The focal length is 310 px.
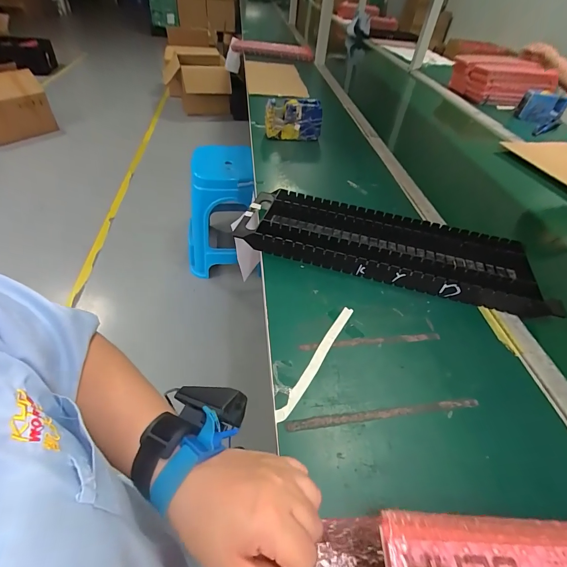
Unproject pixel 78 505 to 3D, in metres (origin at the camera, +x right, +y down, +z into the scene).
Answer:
(-0.105, 0.114, 0.162)

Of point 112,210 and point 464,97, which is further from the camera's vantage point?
point 112,210

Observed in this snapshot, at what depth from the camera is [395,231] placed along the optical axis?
19.60 inches

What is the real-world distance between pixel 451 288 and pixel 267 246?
26.3 centimetres

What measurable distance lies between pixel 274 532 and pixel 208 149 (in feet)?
4.324

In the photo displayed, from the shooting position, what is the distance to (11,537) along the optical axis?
133 mm

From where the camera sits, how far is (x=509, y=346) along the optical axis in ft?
1.286

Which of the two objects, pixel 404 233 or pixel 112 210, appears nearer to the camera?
pixel 404 233

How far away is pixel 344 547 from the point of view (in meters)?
0.242

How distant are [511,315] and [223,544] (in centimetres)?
42.8

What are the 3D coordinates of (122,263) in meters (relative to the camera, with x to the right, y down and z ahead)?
(-0.815, -0.101, 1.594)

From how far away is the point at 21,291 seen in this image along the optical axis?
0.270 metres

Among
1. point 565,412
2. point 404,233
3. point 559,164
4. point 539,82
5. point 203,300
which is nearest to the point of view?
point 565,412

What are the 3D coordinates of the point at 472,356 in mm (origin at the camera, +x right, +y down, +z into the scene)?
(227, 88, 376)

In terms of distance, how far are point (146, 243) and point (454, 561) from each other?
1637 mm

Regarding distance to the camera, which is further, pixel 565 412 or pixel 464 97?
pixel 464 97

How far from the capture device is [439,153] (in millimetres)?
1450

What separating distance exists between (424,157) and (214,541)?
1.667 metres

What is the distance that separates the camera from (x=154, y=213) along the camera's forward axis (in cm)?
155.8

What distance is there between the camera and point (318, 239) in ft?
1.541

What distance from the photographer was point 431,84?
4.245 ft

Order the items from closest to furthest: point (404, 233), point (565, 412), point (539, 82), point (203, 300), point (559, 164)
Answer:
point (565, 412) < point (404, 233) < point (559, 164) < point (539, 82) < point (203, 300)

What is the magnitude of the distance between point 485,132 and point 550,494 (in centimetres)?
131.8
